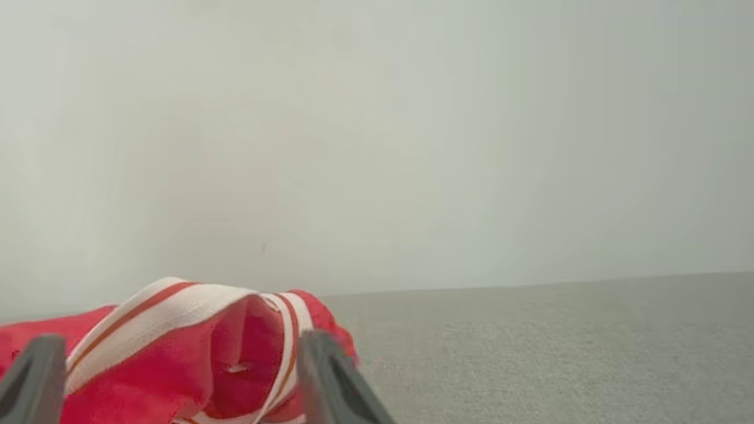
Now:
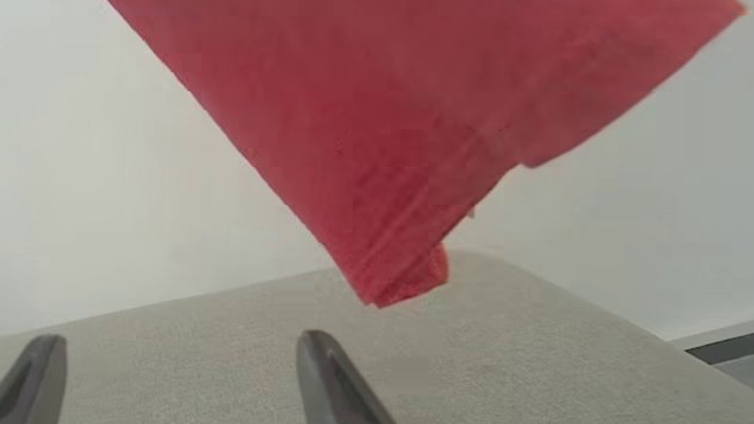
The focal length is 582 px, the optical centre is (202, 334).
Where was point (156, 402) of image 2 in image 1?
out of view
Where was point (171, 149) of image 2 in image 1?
[471, 106]
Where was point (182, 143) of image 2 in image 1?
[488, 100]
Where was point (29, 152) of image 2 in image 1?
[301, 101]
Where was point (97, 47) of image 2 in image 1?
out of view
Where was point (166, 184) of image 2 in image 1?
[456, 148]
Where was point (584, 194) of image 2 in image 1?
out of view
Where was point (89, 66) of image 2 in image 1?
[390, 1]
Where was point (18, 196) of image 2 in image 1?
[280, 150]
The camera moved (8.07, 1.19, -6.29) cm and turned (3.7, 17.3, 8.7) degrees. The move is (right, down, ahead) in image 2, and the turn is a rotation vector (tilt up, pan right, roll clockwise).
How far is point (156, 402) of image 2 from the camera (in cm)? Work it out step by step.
Same point in image 1: out of view, so can't triangulate
Depth by eye ≈ 37.7 cm
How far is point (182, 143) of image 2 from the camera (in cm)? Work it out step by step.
Same point in image 1: (488, 100)
Lens distortion: small
Without the rotation = (488, 100) rotated by (-3.7, -17.3, -8.7) degrees = (259, 137)
Shift in x = 259 − 182 = 77 px
Pixels from centre = 259 − 202 = 57 px
Depth = (focal length × move right − pixels from centre × move ahead) / shift = (582 × 8.07 − 57 × (-6.29)) / 77 = (4696.74 − (-358.53)) / 77 = 5055.27 / 77 = 65.7 cm
